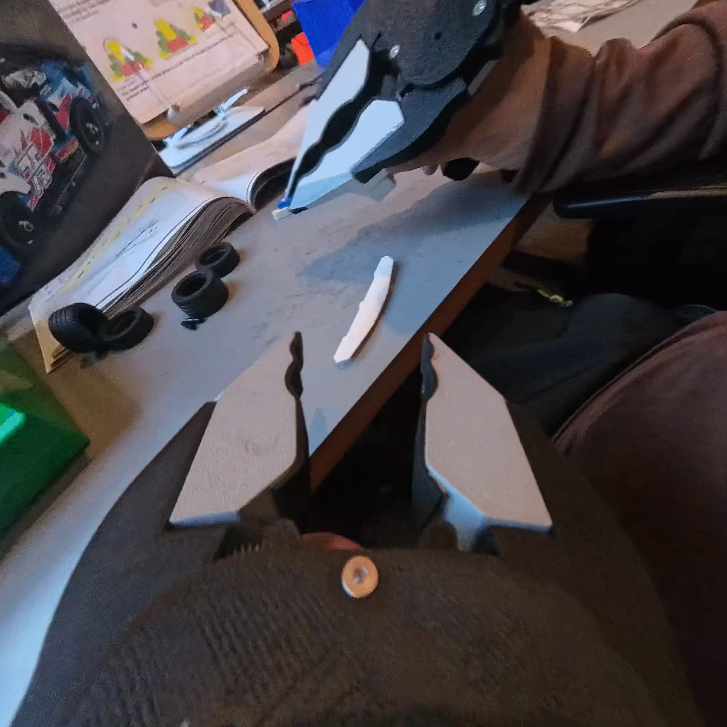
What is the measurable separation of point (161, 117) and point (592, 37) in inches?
23.81

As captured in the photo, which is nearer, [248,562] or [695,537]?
[248,562]

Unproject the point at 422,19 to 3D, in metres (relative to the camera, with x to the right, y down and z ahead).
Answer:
(0.030, -0.174, 0.154)

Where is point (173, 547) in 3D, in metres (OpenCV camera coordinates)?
(-0.036, 0.034, 0.057)

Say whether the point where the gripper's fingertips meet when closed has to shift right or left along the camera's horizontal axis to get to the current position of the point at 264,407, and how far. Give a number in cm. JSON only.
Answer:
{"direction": "left", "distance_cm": 2.9}

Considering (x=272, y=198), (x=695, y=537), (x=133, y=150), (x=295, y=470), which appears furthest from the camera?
(x=133, y=150)

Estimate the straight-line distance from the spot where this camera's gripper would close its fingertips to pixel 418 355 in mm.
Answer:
69

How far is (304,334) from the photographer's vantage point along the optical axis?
227 mm

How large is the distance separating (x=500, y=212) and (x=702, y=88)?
0.116m

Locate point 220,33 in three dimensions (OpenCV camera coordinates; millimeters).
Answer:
(-241, -558, 516)

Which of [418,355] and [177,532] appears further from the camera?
[418,355]

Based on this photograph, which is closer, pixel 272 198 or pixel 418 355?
pixel 418 355

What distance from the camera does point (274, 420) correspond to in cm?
8.5

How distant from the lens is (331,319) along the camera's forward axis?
227mm

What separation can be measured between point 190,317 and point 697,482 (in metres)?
0.337

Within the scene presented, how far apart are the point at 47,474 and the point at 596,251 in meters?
1.123

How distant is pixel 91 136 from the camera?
390 millimetres

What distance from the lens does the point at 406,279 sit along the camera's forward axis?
22.8 cm

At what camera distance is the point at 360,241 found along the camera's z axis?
27.1 cm

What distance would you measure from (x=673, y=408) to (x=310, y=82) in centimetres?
82.5

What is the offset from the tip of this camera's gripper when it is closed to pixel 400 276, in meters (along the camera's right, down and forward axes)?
(0.028, -0.051, 0.079)

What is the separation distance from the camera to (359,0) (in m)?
0.609

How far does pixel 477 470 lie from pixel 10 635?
262 mm

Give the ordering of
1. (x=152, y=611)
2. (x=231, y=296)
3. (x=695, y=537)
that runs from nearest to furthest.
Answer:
(x=152, y=611) < (x=695, y=537) < (x=231, y=296)

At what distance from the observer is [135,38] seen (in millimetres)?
458

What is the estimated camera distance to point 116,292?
308 mm

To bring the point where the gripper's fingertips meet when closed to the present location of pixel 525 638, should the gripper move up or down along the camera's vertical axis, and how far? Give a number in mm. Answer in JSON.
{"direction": "down", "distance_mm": 54}
